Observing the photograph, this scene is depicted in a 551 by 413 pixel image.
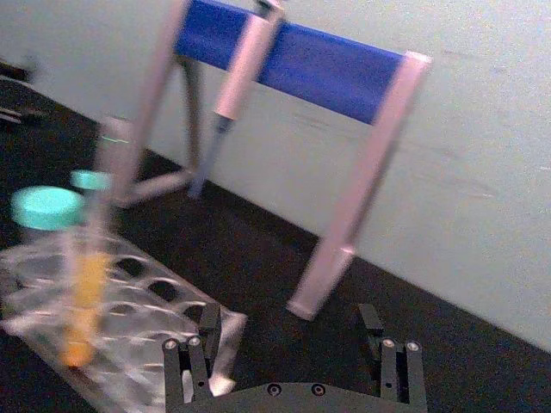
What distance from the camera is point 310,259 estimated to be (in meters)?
0.462

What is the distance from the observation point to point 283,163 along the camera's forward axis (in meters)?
0.521

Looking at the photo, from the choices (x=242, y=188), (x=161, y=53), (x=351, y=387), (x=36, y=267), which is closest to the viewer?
(x=36, y=267)

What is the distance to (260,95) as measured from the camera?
0.505m

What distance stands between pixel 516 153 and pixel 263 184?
337 mm

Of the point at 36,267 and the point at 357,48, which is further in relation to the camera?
the point at 357,48

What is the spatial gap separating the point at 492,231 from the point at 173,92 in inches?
20.59

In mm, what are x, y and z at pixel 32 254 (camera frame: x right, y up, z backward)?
(-162, -32, -226)

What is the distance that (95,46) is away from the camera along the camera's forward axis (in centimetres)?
63.0

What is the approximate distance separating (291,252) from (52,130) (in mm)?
477

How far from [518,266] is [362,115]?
28.6 centimetres

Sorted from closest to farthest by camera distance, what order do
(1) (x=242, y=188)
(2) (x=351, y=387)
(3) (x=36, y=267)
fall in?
(3) (x=36, y=267)
(2) (x=351, y=387)
(1) (x=242, y=188)

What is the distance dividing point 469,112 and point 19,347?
490 millimetres

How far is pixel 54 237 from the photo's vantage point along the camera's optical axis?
0.730 ft

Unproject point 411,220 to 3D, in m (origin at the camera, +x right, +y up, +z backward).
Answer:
(0.187, -0.019, -0.456)

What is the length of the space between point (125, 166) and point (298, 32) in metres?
0.268

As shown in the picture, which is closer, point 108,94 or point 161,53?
point 161,53

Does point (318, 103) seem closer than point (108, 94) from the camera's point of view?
Yes

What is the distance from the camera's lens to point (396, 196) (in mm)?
456

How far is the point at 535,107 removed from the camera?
1.185 feet

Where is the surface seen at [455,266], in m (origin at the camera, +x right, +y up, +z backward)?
(0.242, -0.079, -0.448)

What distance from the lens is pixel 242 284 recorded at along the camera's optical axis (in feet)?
1.259

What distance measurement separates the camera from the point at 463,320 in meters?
0.431
